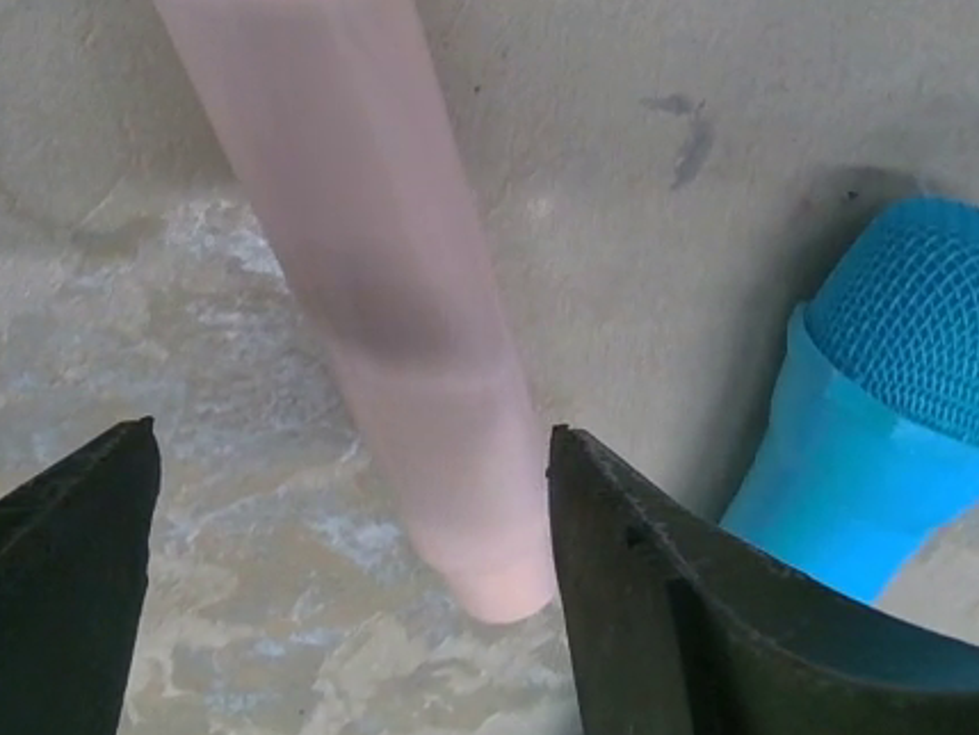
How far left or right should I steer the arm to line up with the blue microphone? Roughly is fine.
10 centimetres right
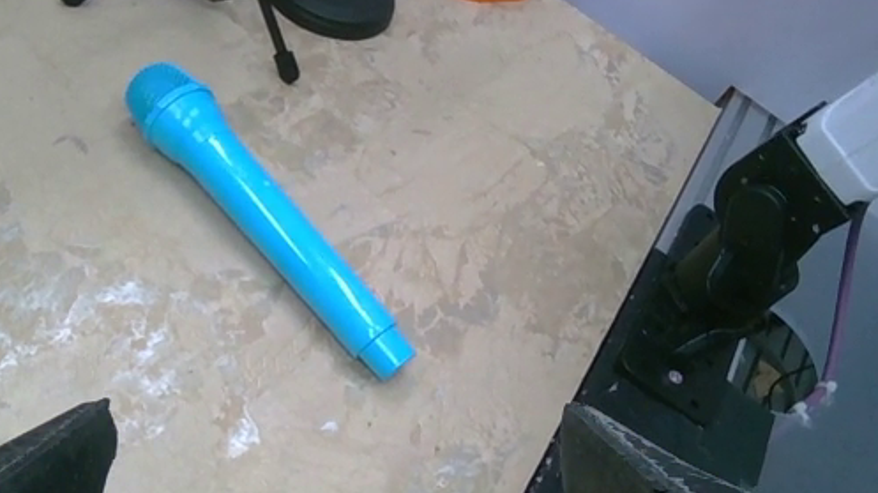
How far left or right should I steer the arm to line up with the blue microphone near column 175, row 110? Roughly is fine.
11 centimetres left
